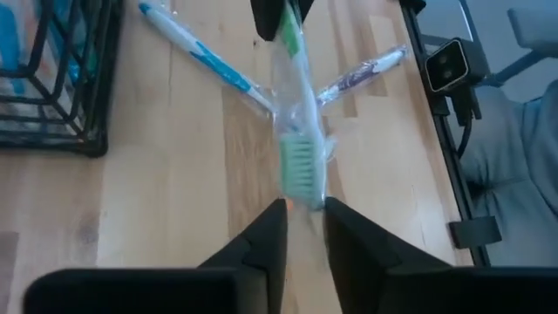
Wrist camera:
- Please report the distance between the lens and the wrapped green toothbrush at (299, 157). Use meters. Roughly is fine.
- Approx. 0.10 m.
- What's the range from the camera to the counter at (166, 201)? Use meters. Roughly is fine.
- Approx. 0.21 m.
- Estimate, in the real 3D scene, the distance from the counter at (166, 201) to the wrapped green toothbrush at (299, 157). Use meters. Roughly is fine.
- Approx. 0.14 m.
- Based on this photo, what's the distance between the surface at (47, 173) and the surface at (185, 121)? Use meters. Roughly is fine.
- Approx. 0.10 m.
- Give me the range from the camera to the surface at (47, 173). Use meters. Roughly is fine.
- Approx. 0.19 m.
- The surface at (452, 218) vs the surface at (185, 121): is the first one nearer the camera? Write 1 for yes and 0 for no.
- 0
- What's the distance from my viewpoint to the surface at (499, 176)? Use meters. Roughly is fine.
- Approx. 0.61 m.
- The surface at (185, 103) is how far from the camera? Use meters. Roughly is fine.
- Approx. 0.24 m.
